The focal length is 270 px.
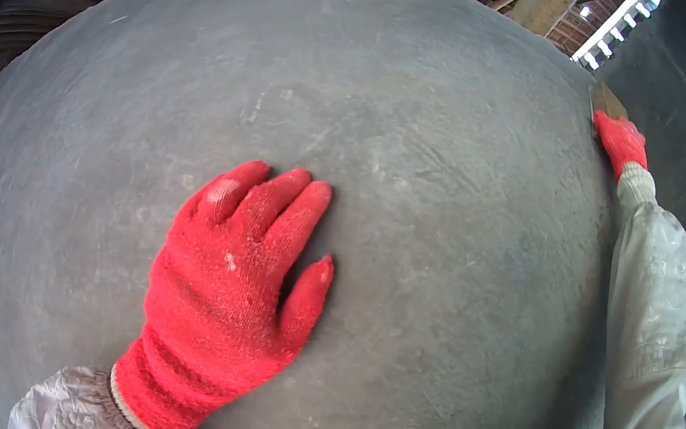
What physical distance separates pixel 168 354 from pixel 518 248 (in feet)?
0.845

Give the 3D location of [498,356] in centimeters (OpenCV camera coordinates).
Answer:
(12.2, 10.7, 16.5)

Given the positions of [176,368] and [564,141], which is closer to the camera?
[176,368]

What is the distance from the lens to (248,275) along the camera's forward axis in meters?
0.122

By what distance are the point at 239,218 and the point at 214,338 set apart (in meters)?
0.062

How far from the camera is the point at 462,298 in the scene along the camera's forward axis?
0.177 meters

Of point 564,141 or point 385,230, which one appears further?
point 564,141

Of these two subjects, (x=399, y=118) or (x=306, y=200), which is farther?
(x=399, y=118)

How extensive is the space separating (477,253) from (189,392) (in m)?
0.210

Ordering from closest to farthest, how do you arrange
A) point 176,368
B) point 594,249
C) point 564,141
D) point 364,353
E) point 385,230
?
point 176,368 < point 364,353 < point 385,230 < point 594,249 < point 564,141

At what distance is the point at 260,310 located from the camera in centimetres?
12.1

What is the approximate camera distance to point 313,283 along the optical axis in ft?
0.495

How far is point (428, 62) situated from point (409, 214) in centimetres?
17.9

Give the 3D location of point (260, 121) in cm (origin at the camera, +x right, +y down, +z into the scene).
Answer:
(-6.5, -7.5, 20.2)

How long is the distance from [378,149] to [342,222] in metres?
0.066

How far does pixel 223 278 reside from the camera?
0.119m

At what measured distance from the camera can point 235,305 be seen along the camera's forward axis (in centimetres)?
11.6

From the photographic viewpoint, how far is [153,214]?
168 millimetres

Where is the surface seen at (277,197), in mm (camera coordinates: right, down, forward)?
(-37, -10, 150)

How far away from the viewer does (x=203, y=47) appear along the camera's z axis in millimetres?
226

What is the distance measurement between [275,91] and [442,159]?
0.495 feet

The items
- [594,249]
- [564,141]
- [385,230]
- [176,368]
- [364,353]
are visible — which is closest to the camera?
[176,368]

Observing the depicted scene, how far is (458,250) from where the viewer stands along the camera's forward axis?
188mm
